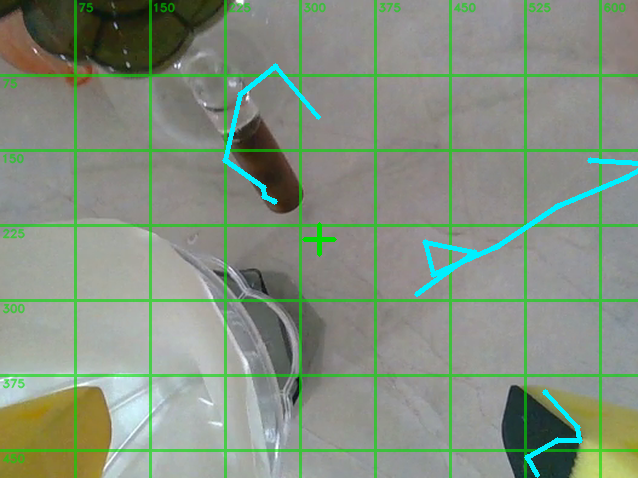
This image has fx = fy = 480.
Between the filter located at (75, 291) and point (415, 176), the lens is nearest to the filter located at (75, 291).
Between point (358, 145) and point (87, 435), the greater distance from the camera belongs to point (358, 145).
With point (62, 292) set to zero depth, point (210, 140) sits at 17.3 centimeters.
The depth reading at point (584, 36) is 28.9 centimeters.
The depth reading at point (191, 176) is 30.0 centimeters.
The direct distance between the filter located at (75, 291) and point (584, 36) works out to 30.9 centimeters.
